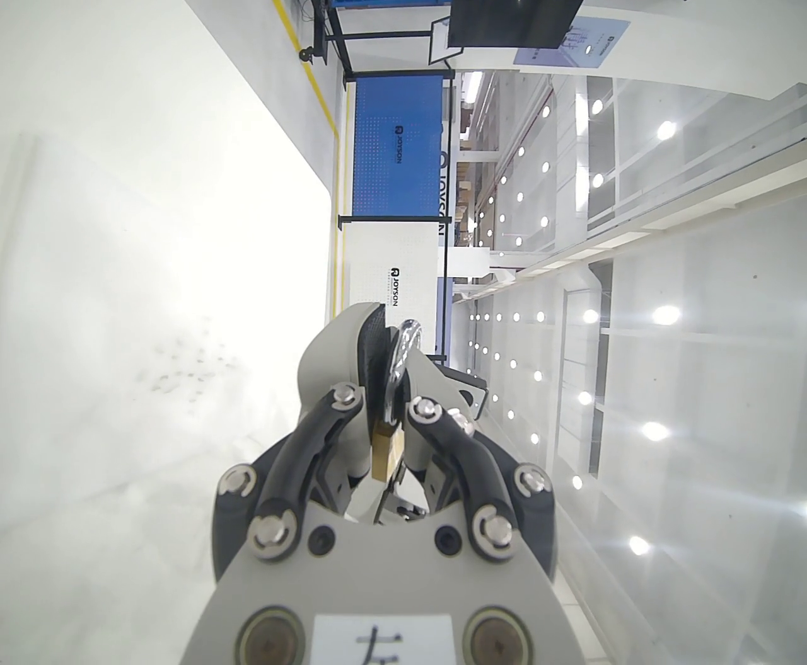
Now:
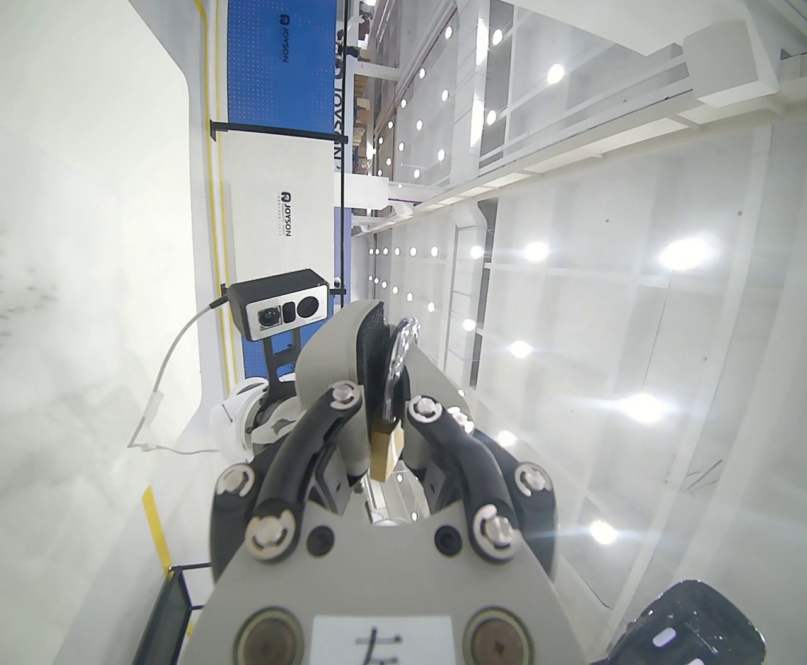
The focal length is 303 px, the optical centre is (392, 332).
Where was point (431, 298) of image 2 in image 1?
[538, 366]
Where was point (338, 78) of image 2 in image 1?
[443, 167]
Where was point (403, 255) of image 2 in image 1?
[506, 321]
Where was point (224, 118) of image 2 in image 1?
[349, 213]
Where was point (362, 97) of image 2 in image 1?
[464, 180]
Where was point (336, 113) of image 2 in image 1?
[441, 196]
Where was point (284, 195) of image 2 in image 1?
[393, 271]
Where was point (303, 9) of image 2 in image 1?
[414, 118]
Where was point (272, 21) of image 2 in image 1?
[389, 132]
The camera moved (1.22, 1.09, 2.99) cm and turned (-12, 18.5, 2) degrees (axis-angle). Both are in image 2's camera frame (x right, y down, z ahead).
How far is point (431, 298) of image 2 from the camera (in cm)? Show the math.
Match in image 1: (538, 366)
Lens distortion: small
With the camera's turn undone = (538, 366) rotated by (12, -18.5, -2) degrees = (430, 299)
Disparity in x = 430 - 431 = -1 px, too small to triangulate
Estimated depth ≈ 869.1 cm
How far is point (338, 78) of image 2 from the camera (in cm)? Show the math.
Match in image 1: (443, 167)
Lens distortion: too large to triangulate
Estimated depth ≈ 260.3 cm
